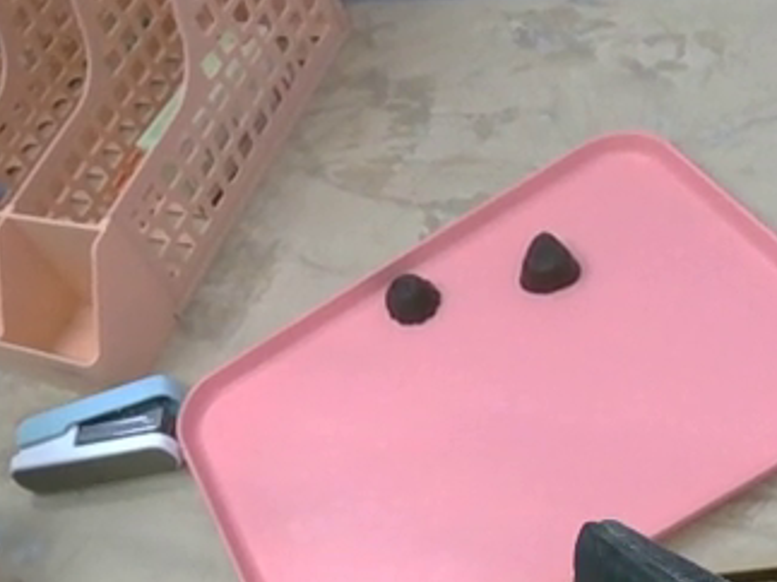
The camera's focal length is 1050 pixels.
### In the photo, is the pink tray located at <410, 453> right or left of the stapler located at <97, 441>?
right

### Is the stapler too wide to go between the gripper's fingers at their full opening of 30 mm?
yes

